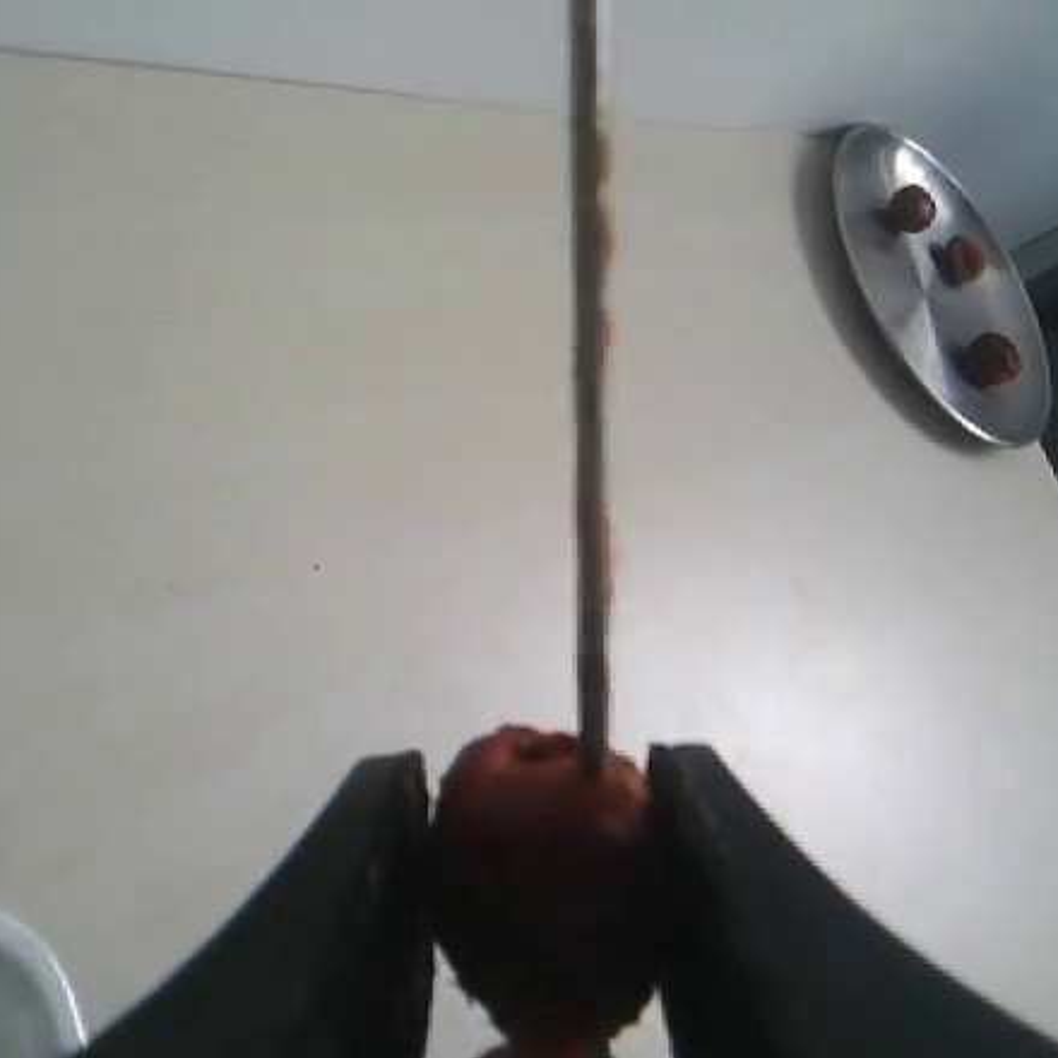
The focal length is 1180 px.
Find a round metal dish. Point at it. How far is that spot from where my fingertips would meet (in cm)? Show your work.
Where the fingertips would meet: at (532, 838), depth ≈ 12.0 cm
Round metal dish: at (929, 318), depth ≈ 66.9 cm
Ahead = object depth - fingertip depth = 66.9 - 12.0 = 54.9 cm
Right of the fingertips ≈ 23.1 cm
Down from the fingertips ≈ -14.7 cm
Distance = √(ahead² + right² + down²) = √(54.9² + 23.1² + (-14.7)²) = 61.3 cm
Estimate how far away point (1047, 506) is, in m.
0.689
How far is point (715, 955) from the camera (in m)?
0.087
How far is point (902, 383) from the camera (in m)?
0.623
